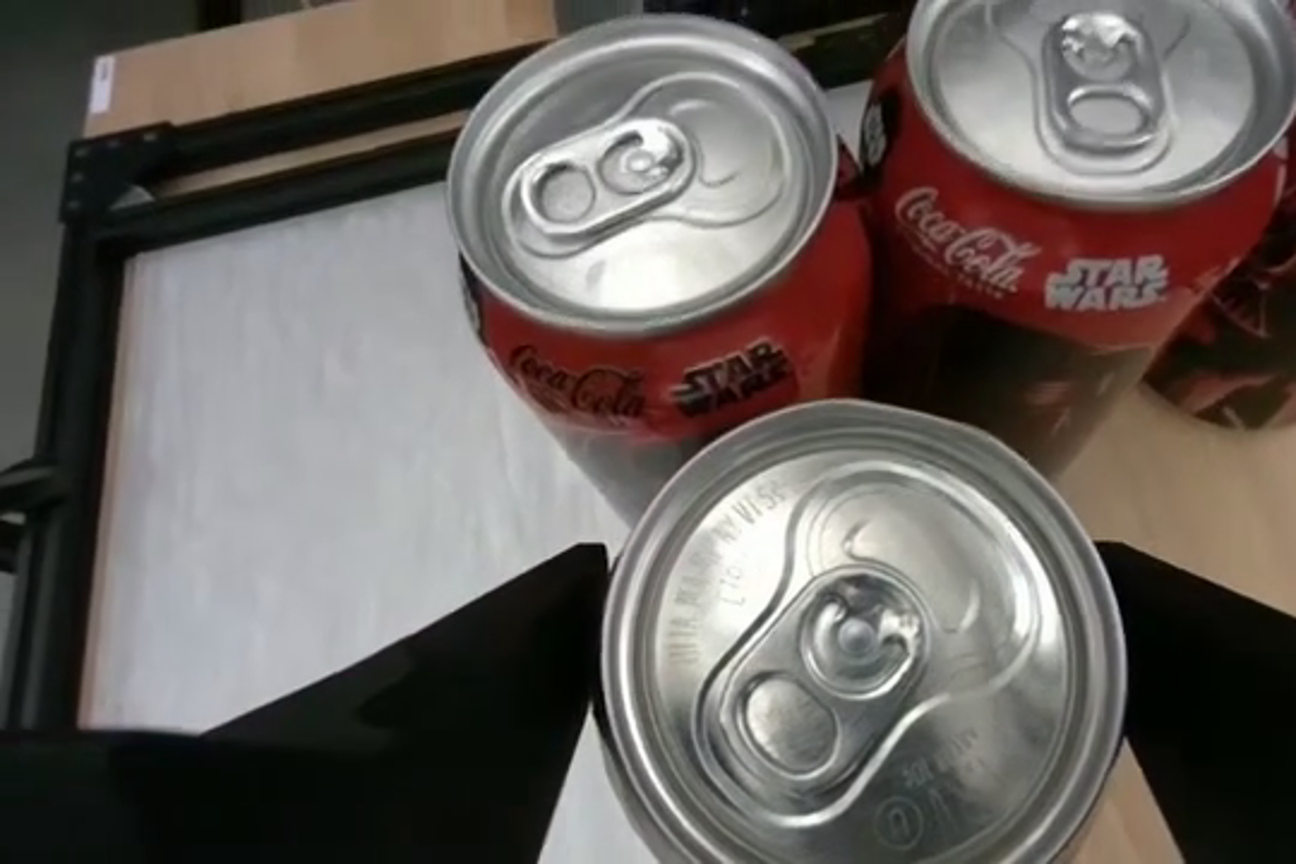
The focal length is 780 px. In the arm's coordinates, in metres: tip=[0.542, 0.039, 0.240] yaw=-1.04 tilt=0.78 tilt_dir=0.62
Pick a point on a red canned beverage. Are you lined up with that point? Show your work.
Red canned beverage: pixel (666, 253)
Where the gripper would land if lowered straight down: (837, 576)
Error right in the picture ~ -0.020 m
Error up in the picture ~ 0.035 m
Picture right, in the arm's axes = (cos(yaw), sin(yaw)) = (cos(-1.04), sin(-1.04)) = (0.506, -0.862)
Picture up, in the arm's axes = (-sin(yaw), cos(yaw)) = (0.862, 0.506)
Move = error right * picture right + error up * picture up = -0.020 * (0.506, -0.862) + 0.035 * (0.862, 0.506) = (0.020, 0.035) m
Goal = tip + move = (0.542, 0.039) + (0.020, 0.035) = (0.562, 0.074) m
Length of the move = sqrt(0.020**2 + 0.035**2) = 0.040 m
Lined up (within 0.02 m)? 0.040 >= 0.02, so no
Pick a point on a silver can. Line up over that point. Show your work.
Silver can: pixel (867, 661)
Where the gripper would land if lowered straight down: (837, 576)
Error right in the picture ~ 0.003 m
Error up in the picture ~ -0.015 m
Picture right, in the arm's axes = (cos(yaw), sin(yaw)) = (cos(-1.04), sin(-1.04)) = (0.506, -0.862)
Picture up, in the arm's axes = (-sin(yaw), cos(yaw)) = (0.862, 0.506)
Move = error right * picture right + error up * picture up = 0.003 * (0.506, -0.862) + (-0.015) * (0.862, 0.506) = (-0.011, -0.010) m
Goal = tip + move = (0.542, 0.039) + (-0.011, -0.010) = (0.531, 0.029) m
Length of the move = sqrt((-0.011)**2 + (-0.010)**2) = 0.015 m
Lined up before moving (within 0.02 m)? 0.015 < 0.02, so yes
